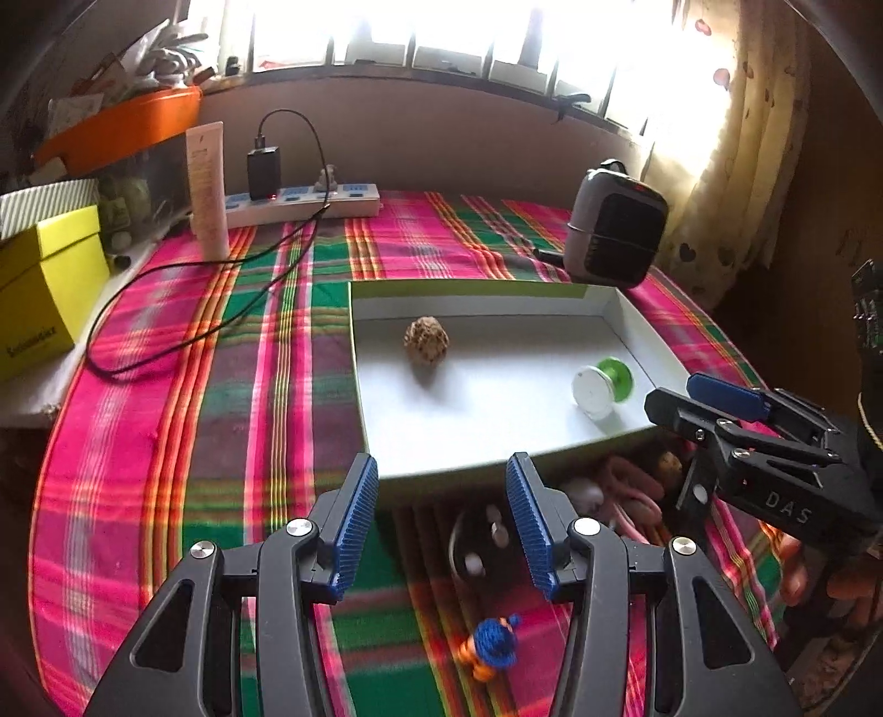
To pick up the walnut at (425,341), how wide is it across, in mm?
About 26 millimetres.
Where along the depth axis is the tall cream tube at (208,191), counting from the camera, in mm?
230 millimetres or so.
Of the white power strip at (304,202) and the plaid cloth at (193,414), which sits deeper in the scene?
the white power strip
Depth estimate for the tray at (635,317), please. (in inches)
Around 10.5 inches.
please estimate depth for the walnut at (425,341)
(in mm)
I'd say 205 millimetres.
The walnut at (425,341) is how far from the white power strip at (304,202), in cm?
That's roughly 28.9 centimetres.
